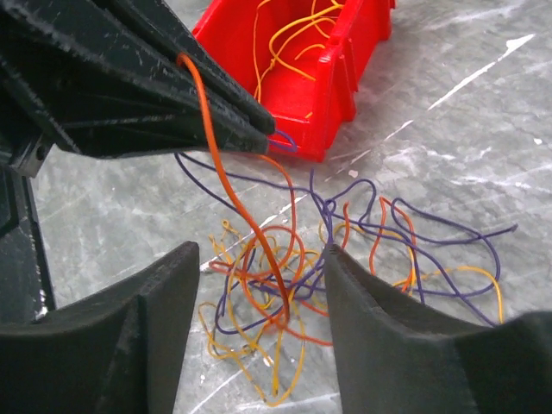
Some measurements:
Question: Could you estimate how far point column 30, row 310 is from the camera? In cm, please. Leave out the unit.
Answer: 30

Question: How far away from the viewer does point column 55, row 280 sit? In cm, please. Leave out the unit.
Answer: 32

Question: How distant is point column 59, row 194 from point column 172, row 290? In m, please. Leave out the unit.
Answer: 0.31

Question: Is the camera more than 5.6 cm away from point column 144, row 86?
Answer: yes

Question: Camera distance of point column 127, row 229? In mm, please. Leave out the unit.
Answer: 317

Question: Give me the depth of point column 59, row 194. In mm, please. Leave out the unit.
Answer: 364

